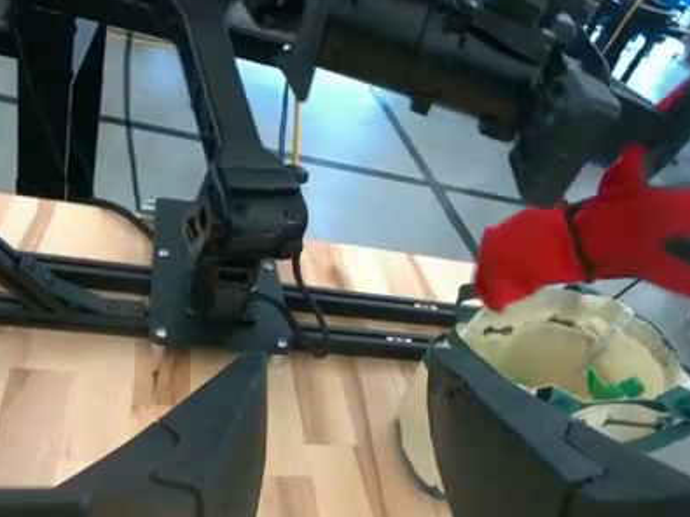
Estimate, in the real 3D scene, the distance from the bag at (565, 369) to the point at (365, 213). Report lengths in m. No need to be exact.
The distance is about 2.12 metres.
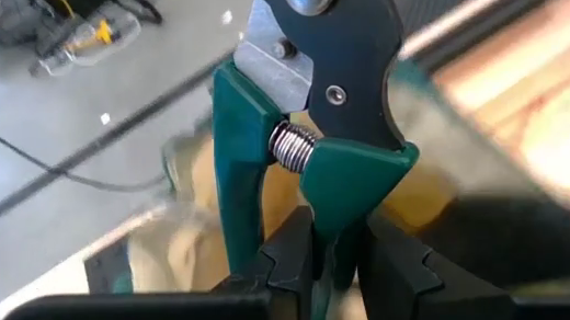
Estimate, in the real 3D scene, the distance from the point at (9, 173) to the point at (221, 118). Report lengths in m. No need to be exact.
The distance is about 2.11 metres.
